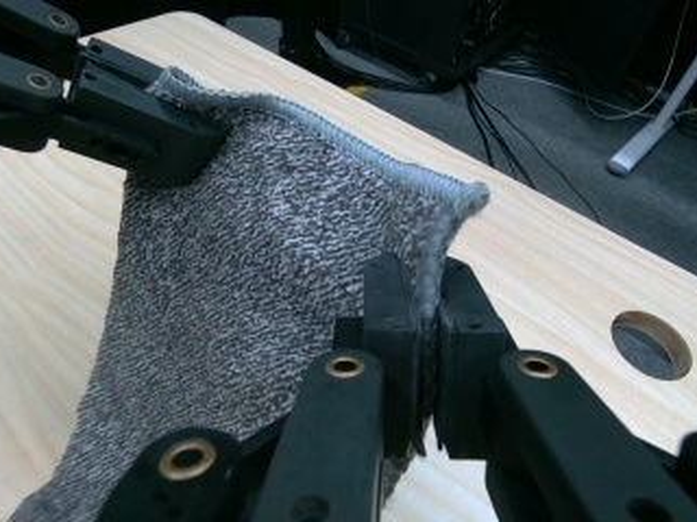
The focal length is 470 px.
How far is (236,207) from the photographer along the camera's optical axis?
0.123 meters

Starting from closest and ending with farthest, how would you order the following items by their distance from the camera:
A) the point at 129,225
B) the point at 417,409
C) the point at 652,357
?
the point at 417,409 → the point at 129,225 → the point at 652,357

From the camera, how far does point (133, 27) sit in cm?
48.5

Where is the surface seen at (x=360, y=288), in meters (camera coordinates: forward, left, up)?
(0.101, -0.003, -0.006)

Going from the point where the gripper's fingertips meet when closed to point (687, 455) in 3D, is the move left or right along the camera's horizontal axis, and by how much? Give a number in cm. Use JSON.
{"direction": "right", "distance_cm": 2.6}

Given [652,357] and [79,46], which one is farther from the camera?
[652,357]

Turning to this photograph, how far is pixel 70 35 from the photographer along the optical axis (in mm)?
130

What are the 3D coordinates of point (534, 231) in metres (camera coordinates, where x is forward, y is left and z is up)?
(0.345, -0.139, 0.022)

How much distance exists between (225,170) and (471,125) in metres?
1.621

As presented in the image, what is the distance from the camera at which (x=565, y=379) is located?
66 mm

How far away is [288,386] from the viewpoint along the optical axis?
0.110 meters

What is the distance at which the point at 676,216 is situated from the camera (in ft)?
4.587

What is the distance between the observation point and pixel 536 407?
0.061m

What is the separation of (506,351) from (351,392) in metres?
0.027

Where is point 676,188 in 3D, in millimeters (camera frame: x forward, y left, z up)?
(1499, -1080, 240)

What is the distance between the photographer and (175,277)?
0.142 metres

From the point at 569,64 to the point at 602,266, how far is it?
166.3 cm

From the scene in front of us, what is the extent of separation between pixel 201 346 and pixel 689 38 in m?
2.054

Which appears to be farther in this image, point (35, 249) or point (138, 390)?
point (35, 249)

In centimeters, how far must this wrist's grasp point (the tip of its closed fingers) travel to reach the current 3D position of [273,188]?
4.2

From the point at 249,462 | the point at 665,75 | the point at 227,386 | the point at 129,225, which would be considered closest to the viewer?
the point at 249,462

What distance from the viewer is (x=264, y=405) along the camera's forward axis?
0.374ft

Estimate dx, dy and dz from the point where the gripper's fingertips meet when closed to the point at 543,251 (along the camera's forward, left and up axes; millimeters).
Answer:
(221, -126, 16)

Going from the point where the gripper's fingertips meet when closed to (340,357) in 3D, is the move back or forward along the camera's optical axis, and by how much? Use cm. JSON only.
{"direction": "back", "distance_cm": 3.9}

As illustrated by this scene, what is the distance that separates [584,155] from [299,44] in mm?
1032

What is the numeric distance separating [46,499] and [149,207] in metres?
0.128
